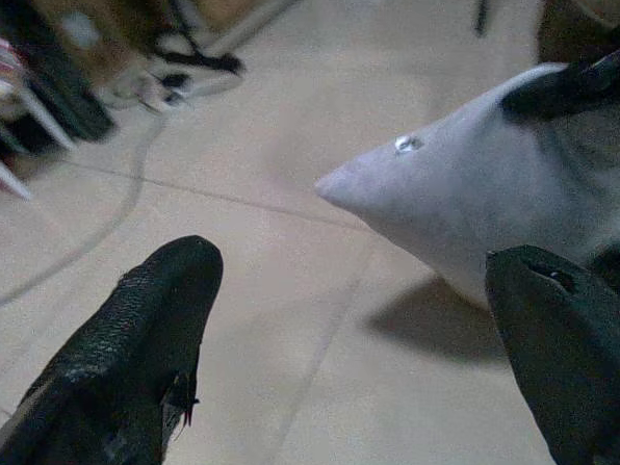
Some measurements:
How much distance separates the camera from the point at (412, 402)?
Roughly 0.623m.
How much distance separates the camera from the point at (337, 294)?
Roughly 0.775m.
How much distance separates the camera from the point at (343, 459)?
Roughly 0.599m.
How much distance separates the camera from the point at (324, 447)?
Roughly 0.616m.
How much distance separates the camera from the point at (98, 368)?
Roughly 0.062m.
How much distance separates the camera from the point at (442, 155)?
Roughly 0.387m.
